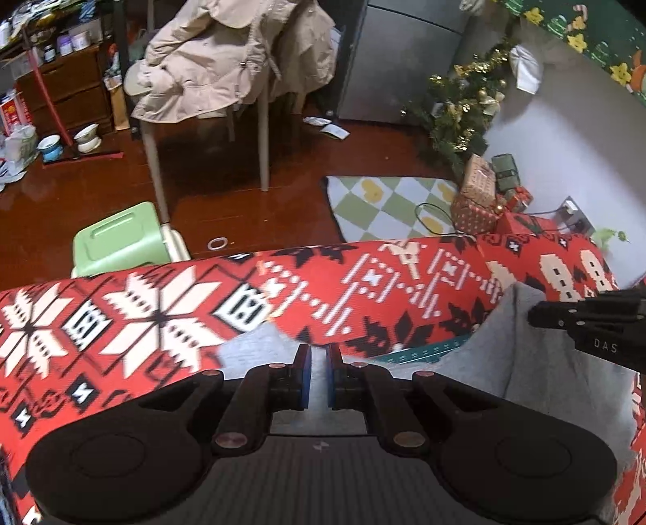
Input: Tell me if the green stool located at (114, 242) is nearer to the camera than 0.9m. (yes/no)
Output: Yes.
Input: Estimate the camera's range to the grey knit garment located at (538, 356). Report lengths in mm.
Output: Approximately 206mm.
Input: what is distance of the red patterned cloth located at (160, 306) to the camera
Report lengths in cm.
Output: Approximately 19cm.
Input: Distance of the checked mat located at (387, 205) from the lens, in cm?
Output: Approximately 102cm.
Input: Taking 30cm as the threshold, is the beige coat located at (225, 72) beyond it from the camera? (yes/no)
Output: Yes.
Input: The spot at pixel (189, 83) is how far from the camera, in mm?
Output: Approximately 546mm.
